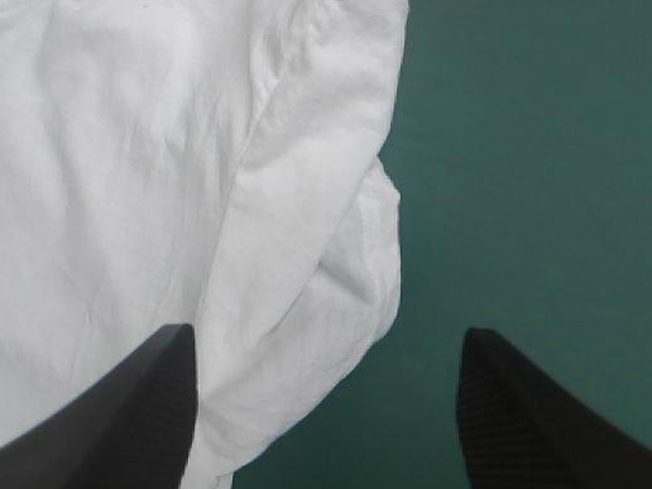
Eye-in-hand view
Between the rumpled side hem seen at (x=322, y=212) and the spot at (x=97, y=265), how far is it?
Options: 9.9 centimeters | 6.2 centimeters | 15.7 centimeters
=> 9.9 centimeters
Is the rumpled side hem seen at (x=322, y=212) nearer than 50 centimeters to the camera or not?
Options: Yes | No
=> Yes
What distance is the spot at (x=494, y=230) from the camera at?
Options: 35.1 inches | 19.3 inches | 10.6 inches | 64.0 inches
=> 10.6 inches
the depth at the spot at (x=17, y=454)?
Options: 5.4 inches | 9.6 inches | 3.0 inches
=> 3.0 inches
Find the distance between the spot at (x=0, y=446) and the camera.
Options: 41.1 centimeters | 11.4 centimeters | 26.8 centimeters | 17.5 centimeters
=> 26.8 centimeters
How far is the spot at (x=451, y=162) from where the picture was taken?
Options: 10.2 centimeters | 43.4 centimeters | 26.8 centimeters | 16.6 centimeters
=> 26.8 centimeters
